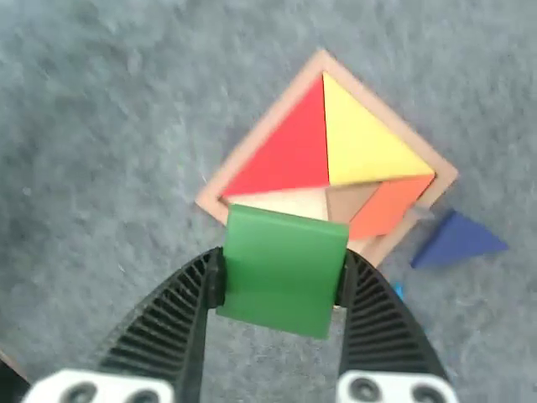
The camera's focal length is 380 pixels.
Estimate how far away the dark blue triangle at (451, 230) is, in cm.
28.5
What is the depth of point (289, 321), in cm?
13.0
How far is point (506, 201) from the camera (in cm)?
26.9
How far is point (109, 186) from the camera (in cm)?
24.4
